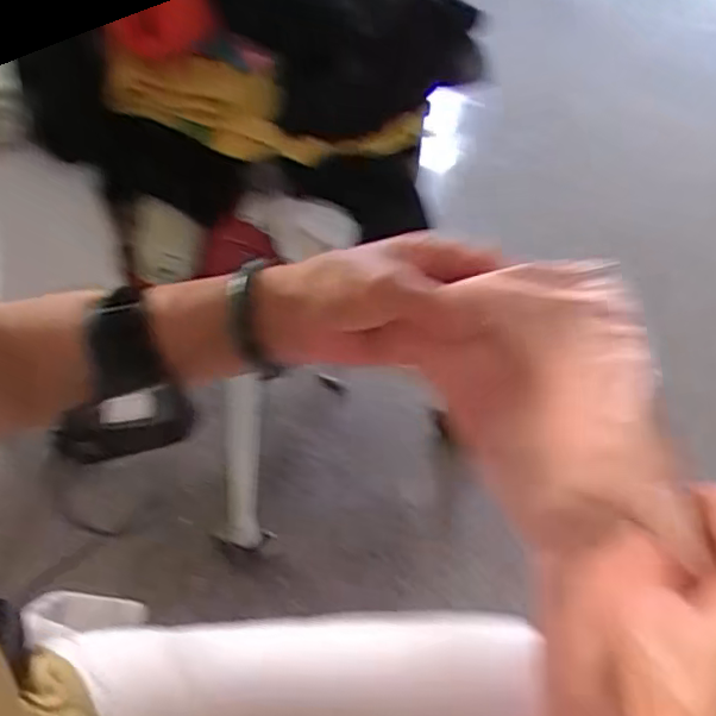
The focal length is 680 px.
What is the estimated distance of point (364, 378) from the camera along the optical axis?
113.2 cm

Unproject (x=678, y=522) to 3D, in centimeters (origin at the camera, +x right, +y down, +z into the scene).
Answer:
(12.6, 6.5, 26.8)

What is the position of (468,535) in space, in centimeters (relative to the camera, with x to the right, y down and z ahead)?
(16.1, 26.0, 99.5)

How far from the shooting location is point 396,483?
41.27 inches

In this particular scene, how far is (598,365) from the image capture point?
1.008 ft

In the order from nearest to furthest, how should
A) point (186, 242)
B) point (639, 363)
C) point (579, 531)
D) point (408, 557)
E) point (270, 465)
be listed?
1. point (639, 363)
2. point (579, 531)
3. point (186, 242)
4. point (408, 557)
5. point (270, 465)

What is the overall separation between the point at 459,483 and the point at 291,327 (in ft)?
2.266

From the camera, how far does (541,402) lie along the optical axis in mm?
324

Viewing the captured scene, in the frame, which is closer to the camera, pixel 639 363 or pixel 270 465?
pixel 639 363

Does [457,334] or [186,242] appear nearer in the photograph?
[457,334]

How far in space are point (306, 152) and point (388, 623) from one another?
1.549 feet

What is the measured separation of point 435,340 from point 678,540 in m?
0.149

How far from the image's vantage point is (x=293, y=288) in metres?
0.380

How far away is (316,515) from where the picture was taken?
104.8 centimetres

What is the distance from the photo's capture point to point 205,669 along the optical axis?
404mm

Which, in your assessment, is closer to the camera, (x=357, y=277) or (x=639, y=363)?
(x=639, y=363)

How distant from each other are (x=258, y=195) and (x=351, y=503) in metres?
0.533

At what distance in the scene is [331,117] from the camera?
94.6 centimetres

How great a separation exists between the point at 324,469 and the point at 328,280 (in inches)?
30.19

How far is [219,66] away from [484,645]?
0.652 meters

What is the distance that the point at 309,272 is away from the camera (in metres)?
0.378

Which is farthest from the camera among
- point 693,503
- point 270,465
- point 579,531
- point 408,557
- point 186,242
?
point 270,465

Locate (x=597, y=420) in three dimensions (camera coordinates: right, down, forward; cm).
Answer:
(10.4, 2.7, 29.6)
